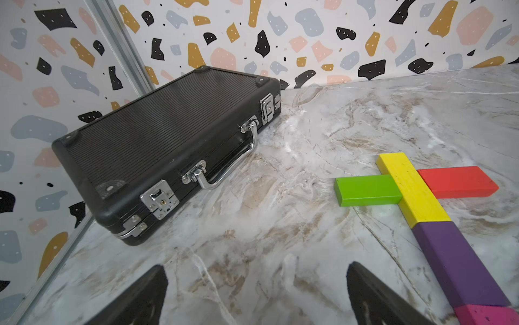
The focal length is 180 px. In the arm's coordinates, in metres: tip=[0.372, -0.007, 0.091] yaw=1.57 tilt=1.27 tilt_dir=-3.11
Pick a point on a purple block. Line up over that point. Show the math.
Purple block: pixel (469, 286)
Going straight down, the gripper lands at: (267, 308)
Gap right in the image: about 0.149 m
Gap up in the image: about 0.006 m
Image right, in the arm's axes = (cos(yaw), sin(yaw)) = (cos(1.57), sin(1.57)) = (0.001, 1.000)
Image up, in the arm's axes = (-sin(yaw), cos(yaw)) = (-1.000, 0.001)
Move = gap right * image right + gap up * image up = 0.149 * (0.001, 1.000) + 0.006 * (-1.000, 0.001) = (-0.006, 0.149) m
New position = tip + move = (0.372, -0.007) + (-0.006, 0.149) = (0.366, 0.142) m
Distance to move = sqrt((-0.006)^2 + 0.149^2) = 0.149 m
Already lined up (within 0.02 m)? 0.149 >= 0.02, so no
